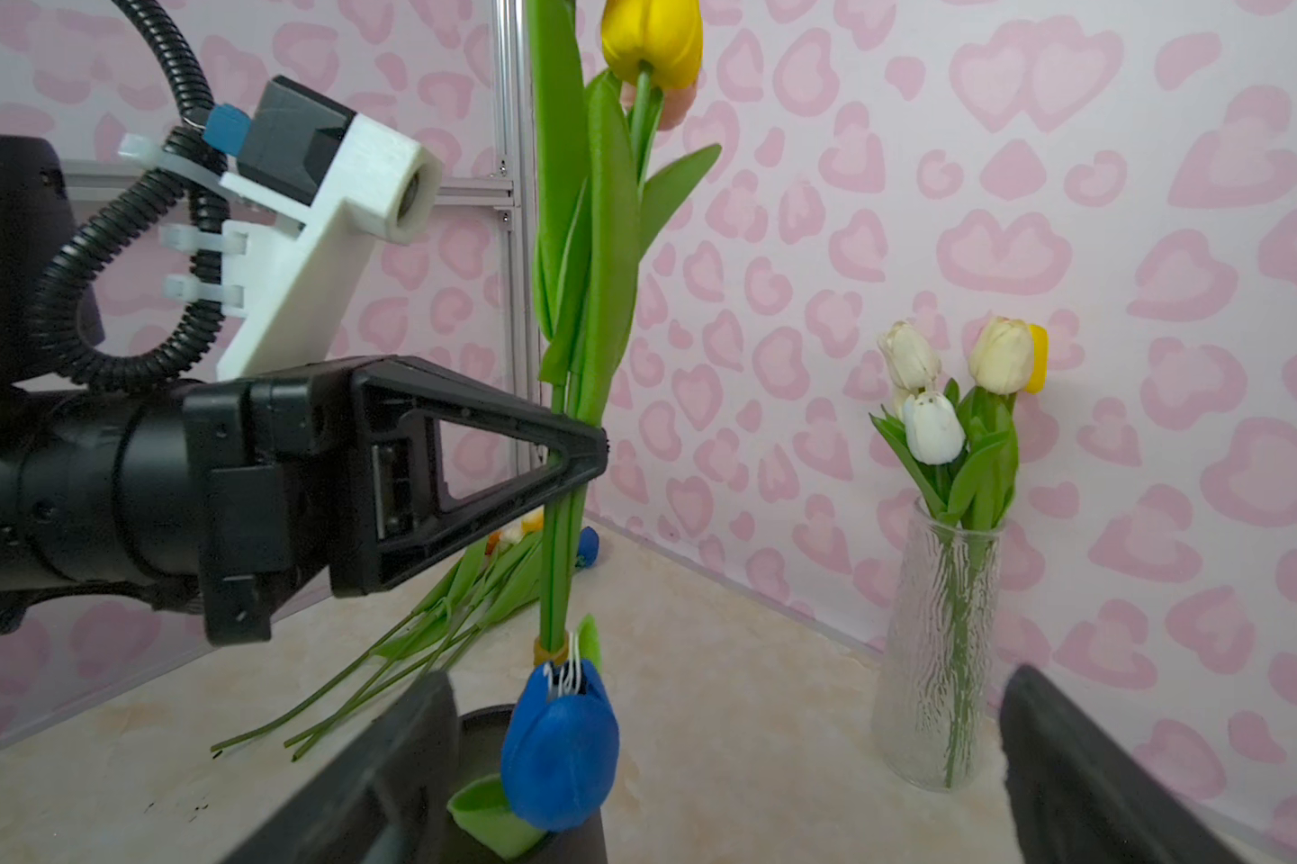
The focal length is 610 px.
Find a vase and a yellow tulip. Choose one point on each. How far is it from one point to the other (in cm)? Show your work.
Vase: pixel (931, 687), depth ≈ 44.8 cm
Yellow tulip: pixel (654, 31), depth ≈ 18.4 cm
Offset across the image ≈ 36.6 cm
Depth offset = 44.8 - 18.4 = 26.4 cm
Straight-line distance = √(offset across the image² + depth offset²) = √(36.6² + 26.4²) = 45.1 cm
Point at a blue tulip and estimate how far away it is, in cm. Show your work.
Pixel: (564, 740)
Edges: (503, 745), (618, 745)
Apparent span = 618 - 503 = 115 px
Real span ≈ 3.1 cm
Depth = focal length · real span / apparent span = 610 · 3.1 / 115 = 16.4 cm
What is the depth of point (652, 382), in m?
0.74
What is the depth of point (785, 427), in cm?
64.3
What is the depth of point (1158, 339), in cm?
44.6
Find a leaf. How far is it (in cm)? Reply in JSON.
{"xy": [559, 200], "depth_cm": 19.5}
